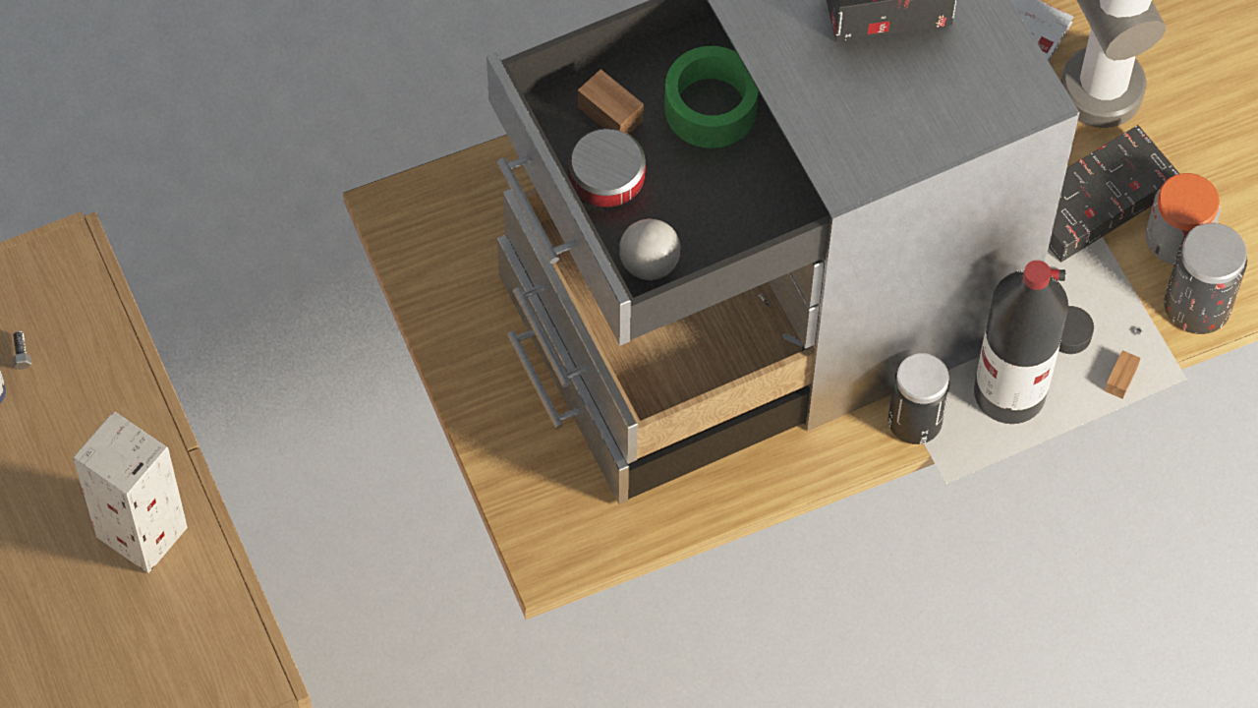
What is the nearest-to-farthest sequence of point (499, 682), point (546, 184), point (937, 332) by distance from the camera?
point (546, 184) → point (937, 332) → point (499, 682)

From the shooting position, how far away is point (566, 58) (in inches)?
163.63

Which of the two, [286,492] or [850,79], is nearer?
[850,79]

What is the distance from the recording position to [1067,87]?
15.257ft

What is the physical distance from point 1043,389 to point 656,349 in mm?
463

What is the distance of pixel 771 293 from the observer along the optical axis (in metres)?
4.429

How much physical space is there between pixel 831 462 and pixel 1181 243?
0.493 meters

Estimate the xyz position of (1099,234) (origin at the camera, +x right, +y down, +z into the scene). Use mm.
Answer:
(578, -147, 4581)

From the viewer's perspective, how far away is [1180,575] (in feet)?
17.347

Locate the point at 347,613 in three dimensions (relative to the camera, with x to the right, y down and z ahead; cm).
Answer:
(-39.7, 36.5, 525.1)

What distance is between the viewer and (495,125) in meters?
5.605

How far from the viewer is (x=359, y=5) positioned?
18.689ft

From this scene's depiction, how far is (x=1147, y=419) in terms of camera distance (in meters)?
5.396

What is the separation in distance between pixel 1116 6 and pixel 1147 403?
42.63 inches

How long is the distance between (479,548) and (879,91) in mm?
1437

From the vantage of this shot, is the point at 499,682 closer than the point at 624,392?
No

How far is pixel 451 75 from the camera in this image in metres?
5.643
